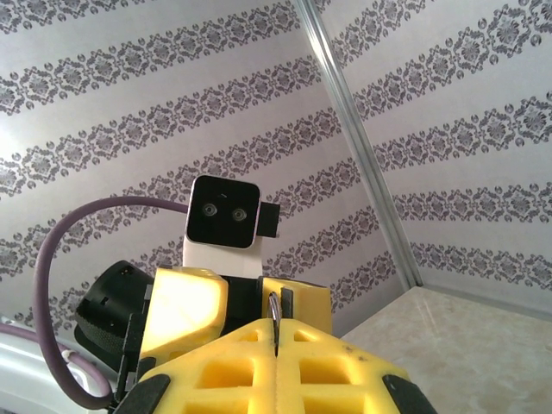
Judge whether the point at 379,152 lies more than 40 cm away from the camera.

yes

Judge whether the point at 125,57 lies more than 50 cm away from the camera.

yes

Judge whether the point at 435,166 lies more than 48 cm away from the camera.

yes

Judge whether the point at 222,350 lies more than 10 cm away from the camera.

no

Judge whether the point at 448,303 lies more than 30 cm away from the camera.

yes

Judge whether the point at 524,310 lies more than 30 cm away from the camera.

yes

